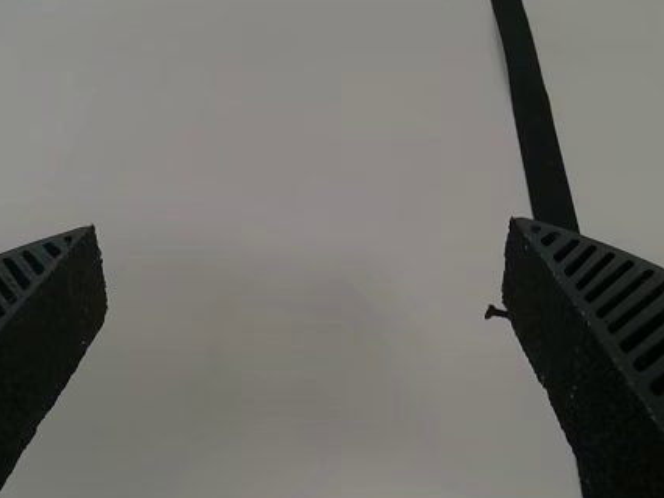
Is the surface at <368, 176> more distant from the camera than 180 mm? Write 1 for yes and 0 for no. 1
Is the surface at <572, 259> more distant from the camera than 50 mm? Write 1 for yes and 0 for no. 1
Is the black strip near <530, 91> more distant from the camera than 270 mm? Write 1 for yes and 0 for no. 1
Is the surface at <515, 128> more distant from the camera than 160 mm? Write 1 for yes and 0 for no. 1
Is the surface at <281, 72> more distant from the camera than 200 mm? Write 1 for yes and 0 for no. 1
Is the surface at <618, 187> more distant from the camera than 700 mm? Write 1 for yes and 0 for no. 0
